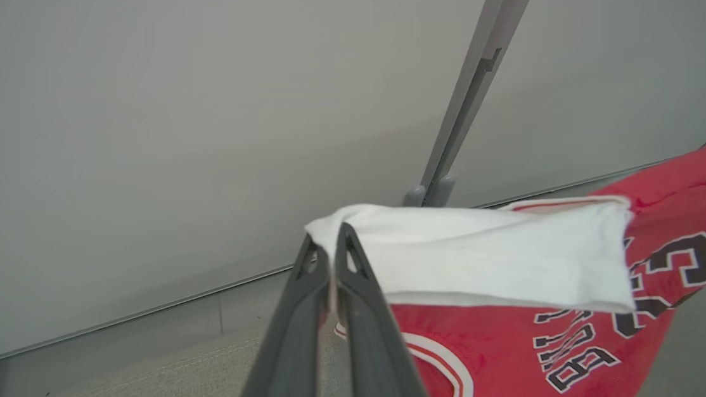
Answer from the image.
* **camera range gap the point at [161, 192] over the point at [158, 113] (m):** 0.074
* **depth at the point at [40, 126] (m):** 0.264
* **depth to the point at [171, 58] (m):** 0.279
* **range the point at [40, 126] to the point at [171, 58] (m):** 0.135
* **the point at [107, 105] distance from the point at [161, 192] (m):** 0.131
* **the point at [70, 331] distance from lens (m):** 0.499
